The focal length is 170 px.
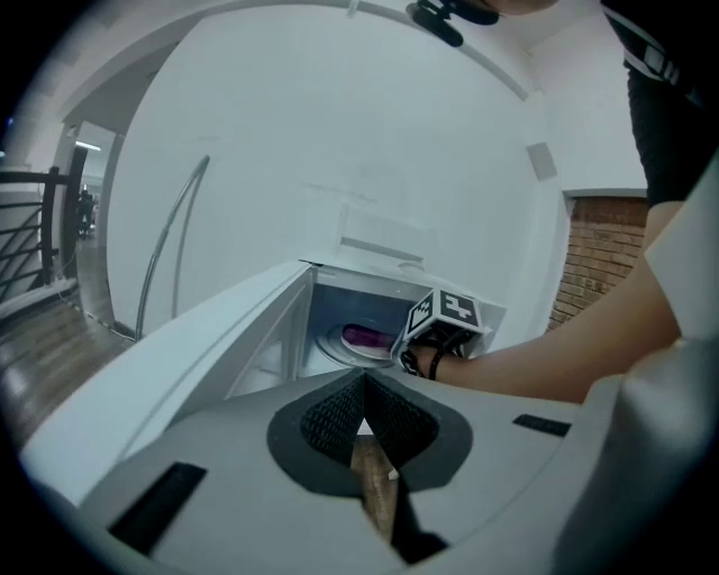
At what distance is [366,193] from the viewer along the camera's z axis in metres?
0.540

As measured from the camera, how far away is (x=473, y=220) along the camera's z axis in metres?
0.627

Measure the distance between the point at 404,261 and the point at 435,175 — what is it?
363 millimetres

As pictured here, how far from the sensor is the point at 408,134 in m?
0.506

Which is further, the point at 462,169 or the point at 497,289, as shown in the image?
the point at 497,289

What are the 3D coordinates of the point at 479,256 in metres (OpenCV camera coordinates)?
(0.530, -0.131, 0.671)

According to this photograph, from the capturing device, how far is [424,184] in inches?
22.12

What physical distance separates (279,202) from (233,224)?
0.591 ft

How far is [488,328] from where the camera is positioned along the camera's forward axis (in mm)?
319

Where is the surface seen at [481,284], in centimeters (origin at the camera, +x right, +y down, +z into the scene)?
(56.9, -0.5, 71.0)

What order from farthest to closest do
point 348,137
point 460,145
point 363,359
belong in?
point 460,145
point 348,137
point 363,359

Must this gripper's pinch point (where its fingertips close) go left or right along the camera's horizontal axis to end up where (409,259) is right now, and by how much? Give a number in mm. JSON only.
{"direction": "right", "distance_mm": 165}

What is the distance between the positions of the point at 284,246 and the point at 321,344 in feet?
1.152

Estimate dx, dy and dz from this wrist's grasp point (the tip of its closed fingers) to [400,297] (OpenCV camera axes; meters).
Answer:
(0.061, -0.033, 0.185)

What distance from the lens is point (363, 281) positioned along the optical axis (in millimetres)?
274

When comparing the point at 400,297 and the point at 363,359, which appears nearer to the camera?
the point at 400,297

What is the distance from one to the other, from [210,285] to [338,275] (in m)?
0.586

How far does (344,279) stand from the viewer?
0.879ft

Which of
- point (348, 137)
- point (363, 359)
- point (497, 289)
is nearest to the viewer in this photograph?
point (363, 359)

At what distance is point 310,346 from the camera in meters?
0.365

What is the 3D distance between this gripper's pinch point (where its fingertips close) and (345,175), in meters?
0.592

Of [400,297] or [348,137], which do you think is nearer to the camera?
[400,297]

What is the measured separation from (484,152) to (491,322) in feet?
2.624

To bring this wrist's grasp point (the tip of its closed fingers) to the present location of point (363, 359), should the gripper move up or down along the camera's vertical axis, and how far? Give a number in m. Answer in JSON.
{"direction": "down", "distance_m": 0.122}

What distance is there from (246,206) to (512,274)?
1.256 m

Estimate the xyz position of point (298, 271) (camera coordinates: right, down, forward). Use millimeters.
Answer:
(-79, -18, 203)

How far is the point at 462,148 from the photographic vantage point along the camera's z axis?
0.546m
